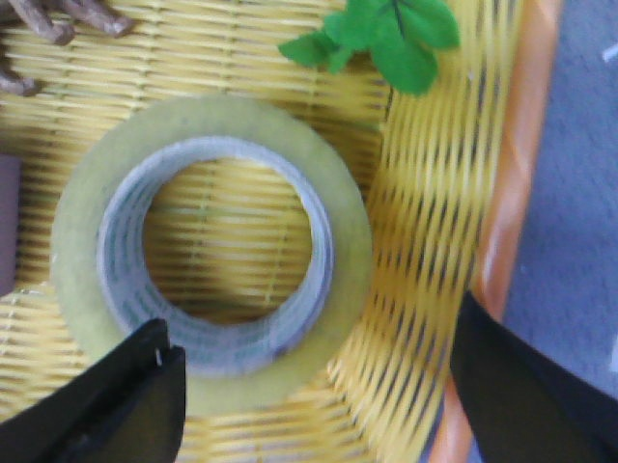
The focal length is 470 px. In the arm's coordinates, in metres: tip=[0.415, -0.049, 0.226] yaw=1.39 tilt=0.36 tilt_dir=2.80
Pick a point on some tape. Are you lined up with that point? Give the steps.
Tape: pixel (245, 366)
Going straight down, the gripper lands at: (307, 307)
Gap right in the image ≈ -0.023 m
Gap up in the image ≈ -0.020 m
Image right, in the arm's axes = (cos(yaw), sin(yaw)) = (cos(1.39), sin(1.39)) = (0.180, 0.984)
Image up, in the arm's axes = (-sin(yaw), cos(yaw)) = (-0.984, 0.180)
Move = gap right * image right + gap up * image up = -0.023 * (0.180, 0.984) + (-0.020) * (-0.984, 0.180) = (0.016, -0.026) m
New position = tip + move = (0.415, -0.049) + (0.016, -0.026) = (0.431, -0.075) m
Length of the move = sqrt(0.016^2 + (-0.026)^2) = 0.031 m
Lined up (within 0.02 m)? 0.031 >= 0.02, so no
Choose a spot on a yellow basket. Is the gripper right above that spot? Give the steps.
Yellow basket: pixel (419, 154)
Going straight down, the gripper lands at: (307, 307)
Gap right in the image ≈ 0.048 m
Gap up in the image ≈ 0.058 m
Image right, in the arm's axes = (cos(yaw), sin(yaw)) = (cos(1.39), sin(1.39)) = (0.180, 0.984)
Image up, in the arm's axes = (-sin(yaw), cos(yaw)) = (-0.984, 0.180)
Move = gap right * image right + gap up * image up = 0.048 * (0.180, 0.984) + 0.058 * (-0.984, 0.180) = (-0.048, 0.058) m
New position = tip + move = (0.415, -0.049) + (-0.048, 0.058) = (0.367, 0.009) m
Length of the move = sqrt((-0.048)^2 + 0.058^2) = 0.075 m
Lined up (within 0.02 m)? 0.075 >= 0.02, so no
